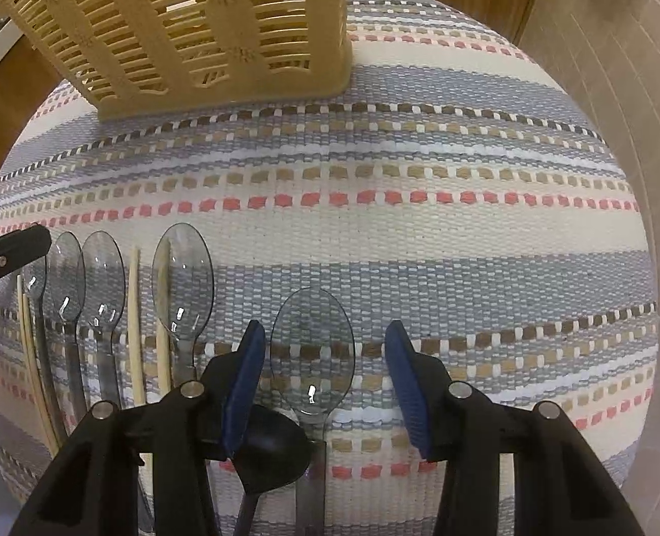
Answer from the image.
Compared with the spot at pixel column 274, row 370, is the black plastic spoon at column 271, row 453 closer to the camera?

Yes.

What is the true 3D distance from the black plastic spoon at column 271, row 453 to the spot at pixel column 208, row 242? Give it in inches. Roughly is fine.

4 in.

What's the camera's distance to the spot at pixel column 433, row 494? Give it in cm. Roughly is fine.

11 cm.

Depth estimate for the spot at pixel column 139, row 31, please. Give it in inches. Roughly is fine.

4 in.

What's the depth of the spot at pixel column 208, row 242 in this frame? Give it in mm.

143 mm.

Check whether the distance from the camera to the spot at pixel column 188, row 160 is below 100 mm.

No.

